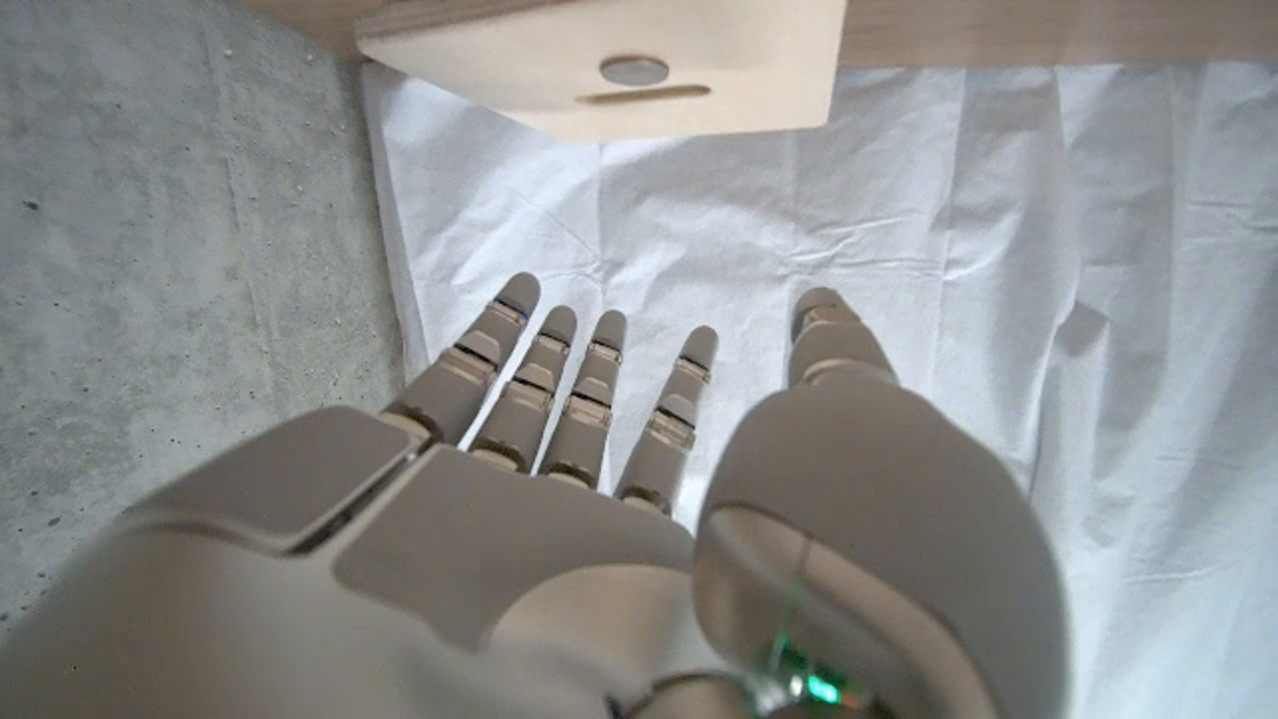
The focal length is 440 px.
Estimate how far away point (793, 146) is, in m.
0.482
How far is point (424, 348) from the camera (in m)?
0.519
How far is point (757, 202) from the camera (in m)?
0.495
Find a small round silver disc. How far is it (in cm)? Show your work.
Pixel: (638, 72)
Opposite edges: (600, 71), (667, 71)
Size in pixels = 667 - 600 = 67 px
Real size ≈ 2.3 cm
Depth = focal length * real size / size in pixels = 440 * 2.3 / 67 = 15.1 cm
